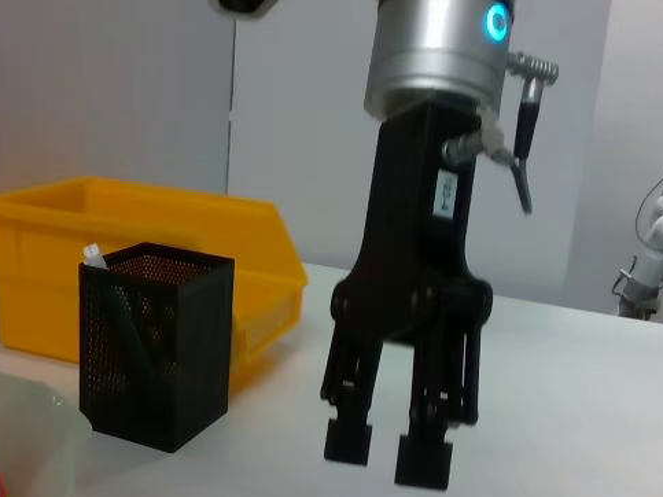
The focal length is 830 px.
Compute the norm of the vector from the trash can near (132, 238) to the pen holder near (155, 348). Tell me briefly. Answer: About 11.1 cm apart.
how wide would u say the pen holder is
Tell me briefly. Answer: Somewhere near 9.6 cm.
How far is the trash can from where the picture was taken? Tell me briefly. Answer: Close to 58.1 cm.
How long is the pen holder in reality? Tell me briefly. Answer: That's around 13.5 cm.
